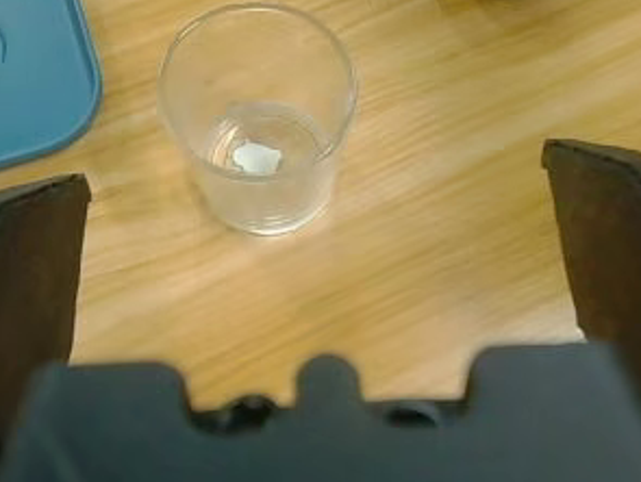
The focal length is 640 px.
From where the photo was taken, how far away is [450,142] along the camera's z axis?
31.7 cm

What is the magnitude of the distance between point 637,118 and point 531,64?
5.9 cm

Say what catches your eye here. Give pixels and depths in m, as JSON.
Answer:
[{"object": "cup", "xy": [261, 116], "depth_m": 0.311}]

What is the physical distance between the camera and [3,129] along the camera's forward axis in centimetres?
30.6

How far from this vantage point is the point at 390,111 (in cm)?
32.0

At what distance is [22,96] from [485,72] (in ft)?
0.757

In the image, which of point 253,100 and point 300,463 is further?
point 253,100

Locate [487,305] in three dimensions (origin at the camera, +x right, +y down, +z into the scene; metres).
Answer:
(0.077, 0.029, 0.297)

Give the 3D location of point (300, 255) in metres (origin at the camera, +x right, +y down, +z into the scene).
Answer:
(-0.009, 0.006, 0.299)

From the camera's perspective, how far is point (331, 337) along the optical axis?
290mm

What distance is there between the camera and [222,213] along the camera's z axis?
11.37 inches

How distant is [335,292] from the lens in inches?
11.62

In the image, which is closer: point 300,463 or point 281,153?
point 300,463

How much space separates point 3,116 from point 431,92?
21.0 centimetres

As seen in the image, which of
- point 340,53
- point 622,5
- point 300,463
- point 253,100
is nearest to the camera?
point 300,463

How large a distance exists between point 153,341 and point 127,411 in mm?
240

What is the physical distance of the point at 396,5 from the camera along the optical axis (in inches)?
13.24

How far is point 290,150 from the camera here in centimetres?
30.8
